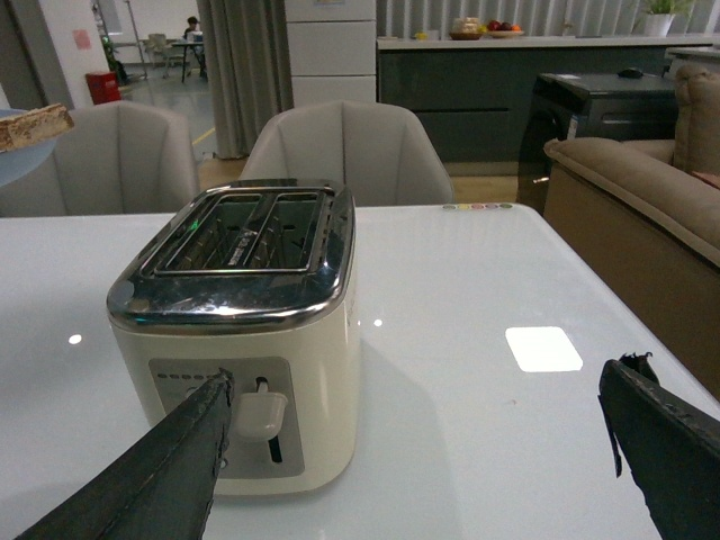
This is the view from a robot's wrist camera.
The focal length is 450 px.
Would a move to the left bring the gripper in line with the cream toaster @ x=242, y=339? Yes.
how far forward must the claw go to be level with the cream toaster @ x=242, y=339 About 122 millimeters along the axis.
